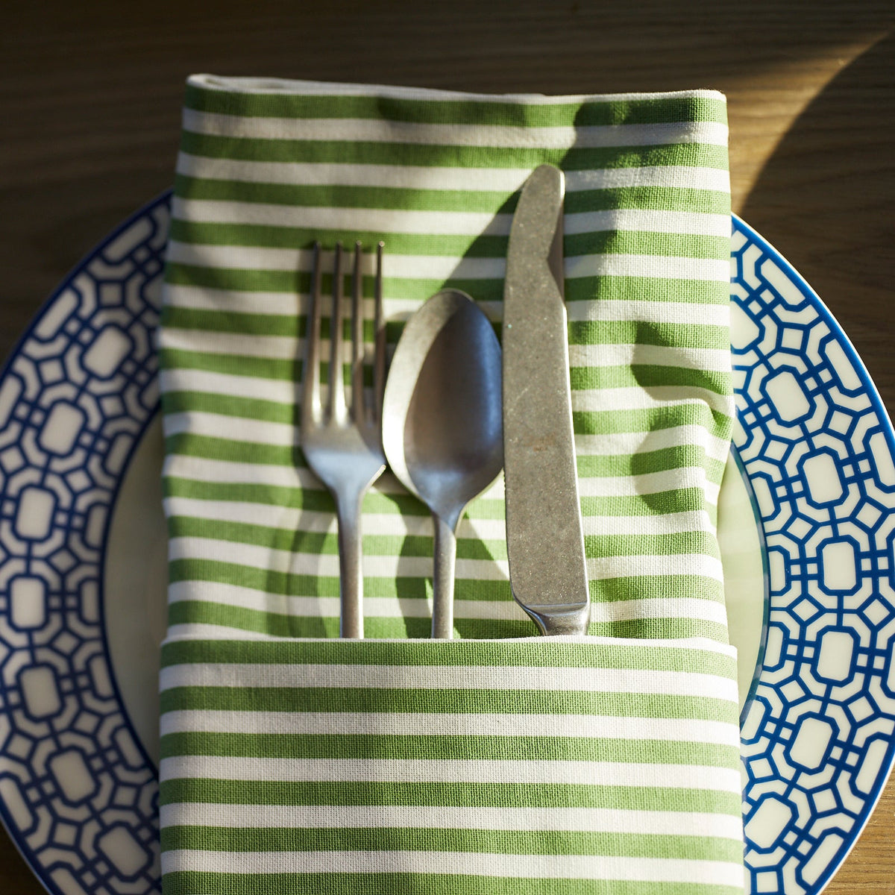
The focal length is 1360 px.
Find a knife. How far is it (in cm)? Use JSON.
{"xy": [541, 419], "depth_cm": 38.5}
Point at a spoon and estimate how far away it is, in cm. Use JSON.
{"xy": [444, 424], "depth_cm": 40.1}
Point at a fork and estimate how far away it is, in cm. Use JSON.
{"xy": [344, 422], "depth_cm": 40.5}
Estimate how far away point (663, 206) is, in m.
0.391
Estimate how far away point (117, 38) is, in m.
0.484
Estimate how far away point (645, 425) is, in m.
0.391
